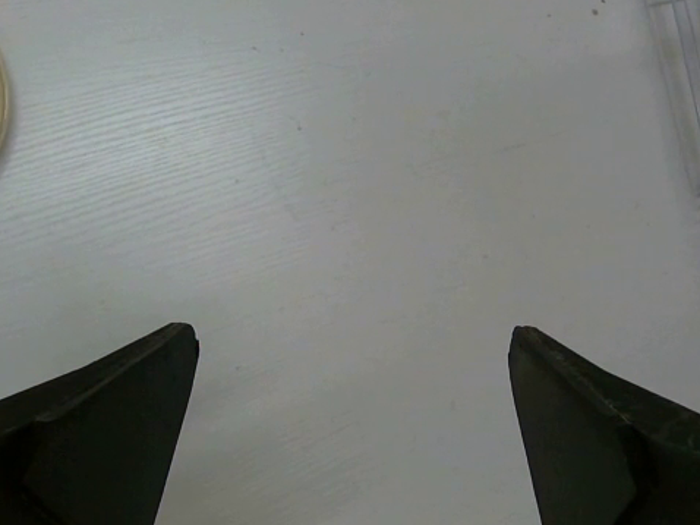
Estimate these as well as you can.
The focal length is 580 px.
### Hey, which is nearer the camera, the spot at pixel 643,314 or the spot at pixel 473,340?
spot at pixel 473,340

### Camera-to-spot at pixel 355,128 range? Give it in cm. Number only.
42.2

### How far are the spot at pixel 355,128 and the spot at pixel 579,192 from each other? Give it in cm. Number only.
21.8

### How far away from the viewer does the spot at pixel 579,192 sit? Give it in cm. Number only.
50.3

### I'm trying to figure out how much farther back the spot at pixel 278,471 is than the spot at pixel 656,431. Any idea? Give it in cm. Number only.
31.8

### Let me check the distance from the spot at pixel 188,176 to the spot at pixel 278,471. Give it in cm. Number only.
20.7

